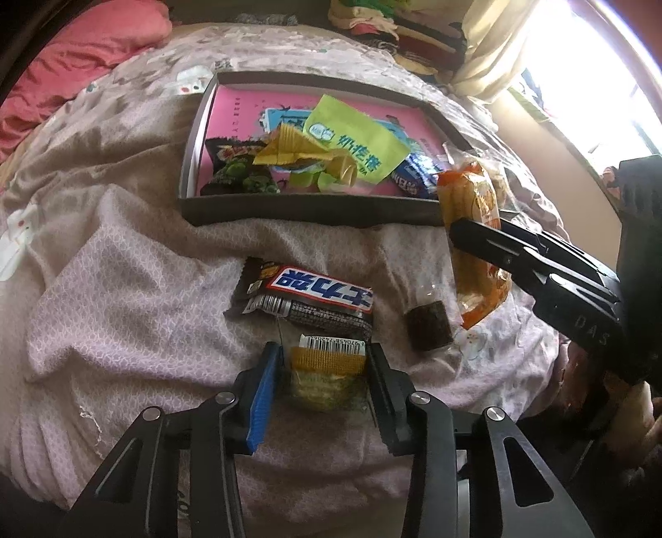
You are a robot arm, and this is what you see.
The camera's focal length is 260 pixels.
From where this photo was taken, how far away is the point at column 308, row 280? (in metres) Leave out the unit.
0.135
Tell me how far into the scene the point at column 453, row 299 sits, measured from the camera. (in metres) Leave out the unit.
0.173
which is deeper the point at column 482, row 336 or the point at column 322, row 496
point at column 482, row 336
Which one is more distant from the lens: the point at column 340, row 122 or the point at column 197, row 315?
point at column 340, row 122
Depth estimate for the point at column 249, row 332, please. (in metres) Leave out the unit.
0.122
